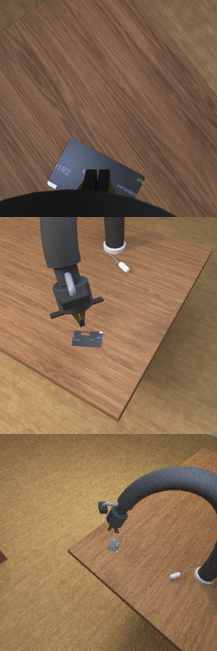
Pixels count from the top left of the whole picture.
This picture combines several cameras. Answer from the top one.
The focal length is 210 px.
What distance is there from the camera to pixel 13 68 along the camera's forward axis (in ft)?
0.759

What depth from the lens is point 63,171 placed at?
0.221 metres

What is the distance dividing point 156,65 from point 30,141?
0.153 meters

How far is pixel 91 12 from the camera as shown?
9.01 inches

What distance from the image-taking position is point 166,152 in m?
0.215

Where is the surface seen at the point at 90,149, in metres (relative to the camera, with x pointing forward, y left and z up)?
(0.220, 0.018, -0.042)

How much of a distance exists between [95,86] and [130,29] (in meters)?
0.071

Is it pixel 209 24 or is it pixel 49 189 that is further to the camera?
pixel 209 24

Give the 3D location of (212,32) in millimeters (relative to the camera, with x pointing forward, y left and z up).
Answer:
(961, -474, 348)

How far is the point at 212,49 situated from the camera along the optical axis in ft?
3.140

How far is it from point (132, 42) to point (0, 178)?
0.645 feet

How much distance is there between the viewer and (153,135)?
8.53 inches

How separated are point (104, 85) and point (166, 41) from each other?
0.080 m

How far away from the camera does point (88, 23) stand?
0.228 meters

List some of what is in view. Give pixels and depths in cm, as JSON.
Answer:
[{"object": "card", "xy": [92, 159], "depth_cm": 21.9}]

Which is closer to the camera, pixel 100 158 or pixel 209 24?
pixel 100 158

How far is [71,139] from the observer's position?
0.728ft
